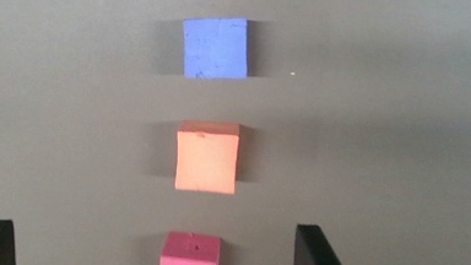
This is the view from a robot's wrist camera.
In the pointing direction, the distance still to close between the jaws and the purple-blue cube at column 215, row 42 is 30.5 cm.
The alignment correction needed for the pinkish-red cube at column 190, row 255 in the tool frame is 1.5 cm right and 16.3 cm down.
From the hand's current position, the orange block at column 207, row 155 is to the right.
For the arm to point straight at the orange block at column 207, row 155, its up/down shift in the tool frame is 5.0 cm down.
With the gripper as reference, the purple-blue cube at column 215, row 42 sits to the right.
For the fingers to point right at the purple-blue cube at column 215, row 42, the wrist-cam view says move up.
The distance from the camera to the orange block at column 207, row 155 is 48.0 cm.
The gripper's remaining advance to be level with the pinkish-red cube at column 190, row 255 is 32.7 cm.
